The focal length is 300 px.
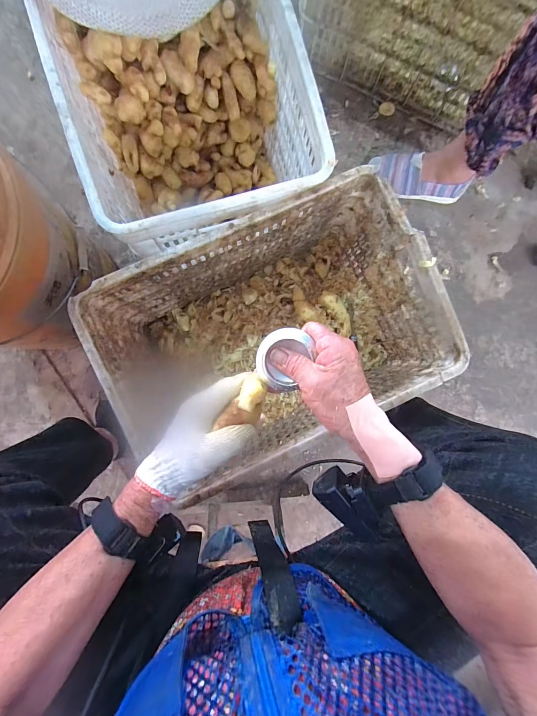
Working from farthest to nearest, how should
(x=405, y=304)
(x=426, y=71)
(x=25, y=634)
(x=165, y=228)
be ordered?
1. (x=426, y=71)
2. (x=405, y=304)
3. (x=165, y=228)
4. (x=25, y=634)

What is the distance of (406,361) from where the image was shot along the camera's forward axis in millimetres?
625

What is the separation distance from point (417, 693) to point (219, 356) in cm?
56.0

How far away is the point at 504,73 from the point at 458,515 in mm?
670

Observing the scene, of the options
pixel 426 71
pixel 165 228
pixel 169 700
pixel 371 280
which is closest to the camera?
pixel 169 700

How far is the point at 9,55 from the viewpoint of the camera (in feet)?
2.339

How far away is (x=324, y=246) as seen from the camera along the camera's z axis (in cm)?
70.4

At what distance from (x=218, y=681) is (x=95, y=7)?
2.530 feet

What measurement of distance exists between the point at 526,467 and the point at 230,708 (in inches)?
11.91

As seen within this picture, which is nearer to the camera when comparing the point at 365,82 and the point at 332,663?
the point at 332,663

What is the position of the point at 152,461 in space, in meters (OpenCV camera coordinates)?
(-0.120, 0.107, 0.315)

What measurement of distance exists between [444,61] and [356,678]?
1001 millimetres

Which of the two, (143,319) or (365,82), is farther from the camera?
(365,82)

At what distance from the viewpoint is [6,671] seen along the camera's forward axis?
21.8 cm

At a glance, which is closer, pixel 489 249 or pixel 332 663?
pixel 332 663

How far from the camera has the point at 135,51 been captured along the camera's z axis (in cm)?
51.5

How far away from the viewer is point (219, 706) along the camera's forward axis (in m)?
0.201

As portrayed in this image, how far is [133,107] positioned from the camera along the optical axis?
553 mm

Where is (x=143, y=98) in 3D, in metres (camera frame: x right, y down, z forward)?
(-0.218, -0.452, 0.531)

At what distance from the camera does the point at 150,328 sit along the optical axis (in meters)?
0.696

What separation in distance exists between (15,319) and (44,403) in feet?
1.135

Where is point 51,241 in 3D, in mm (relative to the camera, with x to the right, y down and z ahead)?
(-320, -171, 449)

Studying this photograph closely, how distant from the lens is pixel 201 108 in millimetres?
599
